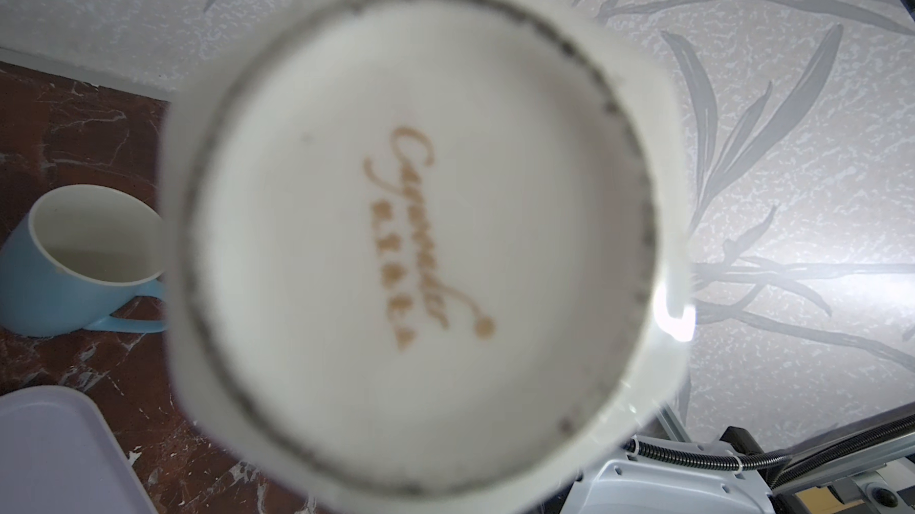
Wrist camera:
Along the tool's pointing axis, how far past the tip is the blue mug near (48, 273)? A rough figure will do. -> 5 inches.
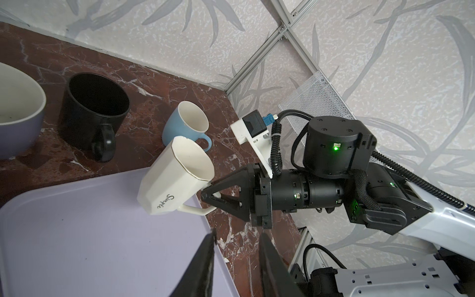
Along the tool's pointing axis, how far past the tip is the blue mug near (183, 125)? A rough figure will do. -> 11 inches.
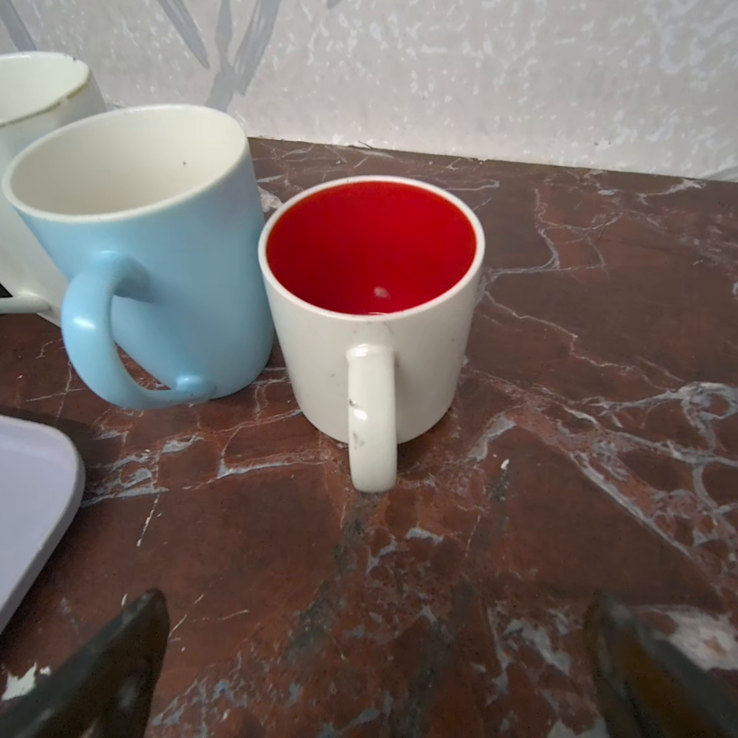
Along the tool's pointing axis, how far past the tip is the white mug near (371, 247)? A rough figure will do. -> 5 inches.
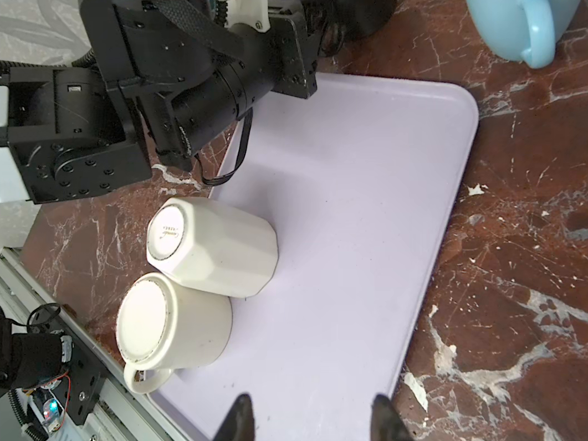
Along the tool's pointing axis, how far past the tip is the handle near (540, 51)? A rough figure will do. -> 8 inches.
